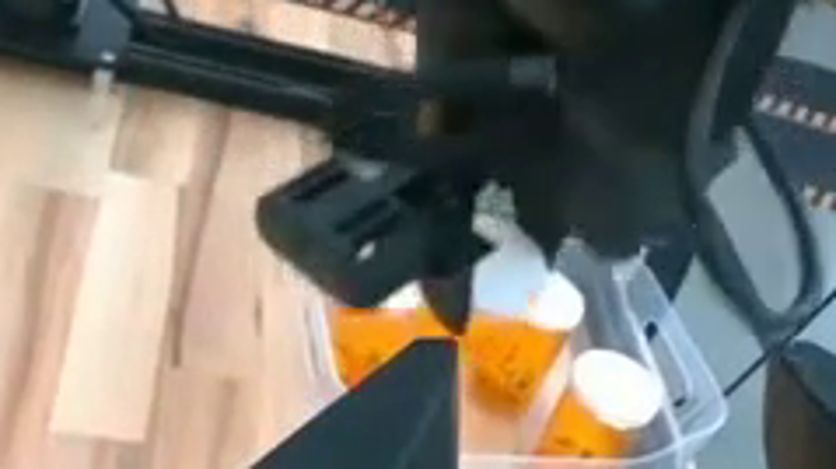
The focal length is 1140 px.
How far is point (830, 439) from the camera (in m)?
0.088
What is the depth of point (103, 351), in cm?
54.1
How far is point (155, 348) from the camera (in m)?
0.555
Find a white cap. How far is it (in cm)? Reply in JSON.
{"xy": [617, 390], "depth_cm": 54.7}
